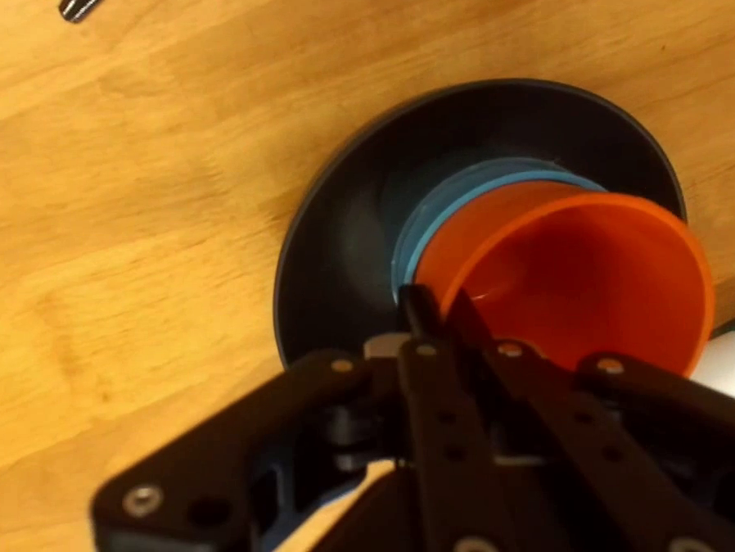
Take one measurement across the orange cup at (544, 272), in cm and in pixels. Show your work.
Real size ≈ 8.1 cm
Endpoints: (424, 251), (712, 302)
Size in pixels = √((712 − 424)² + (302 − 251)²) = 292 px
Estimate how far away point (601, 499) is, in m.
0.079
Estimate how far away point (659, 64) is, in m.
0.279
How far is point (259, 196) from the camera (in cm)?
27.7
